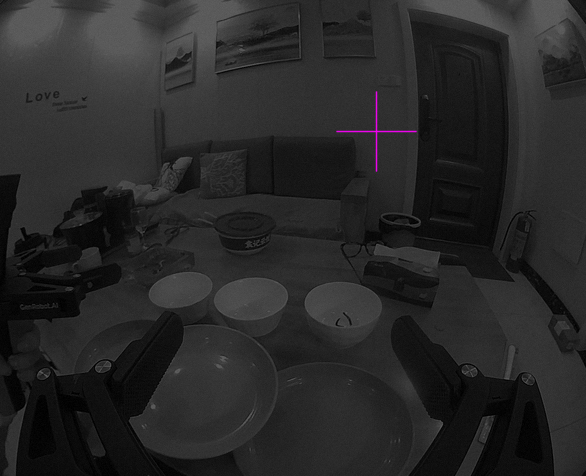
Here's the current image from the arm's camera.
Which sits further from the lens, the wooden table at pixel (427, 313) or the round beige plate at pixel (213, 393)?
wooden table
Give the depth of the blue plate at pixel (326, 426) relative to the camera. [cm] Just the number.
22.5
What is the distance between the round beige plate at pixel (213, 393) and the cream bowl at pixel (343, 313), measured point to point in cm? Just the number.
25.5
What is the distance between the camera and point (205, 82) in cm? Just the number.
184.8
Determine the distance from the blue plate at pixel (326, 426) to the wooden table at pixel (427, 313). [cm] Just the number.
30.4
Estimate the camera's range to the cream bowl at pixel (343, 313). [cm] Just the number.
41.7
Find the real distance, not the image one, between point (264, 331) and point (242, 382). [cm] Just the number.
10.1
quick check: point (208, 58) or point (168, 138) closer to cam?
point (208, 58)
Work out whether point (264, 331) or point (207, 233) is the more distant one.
point (207, 233)
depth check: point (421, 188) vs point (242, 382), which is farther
point (421, 188)
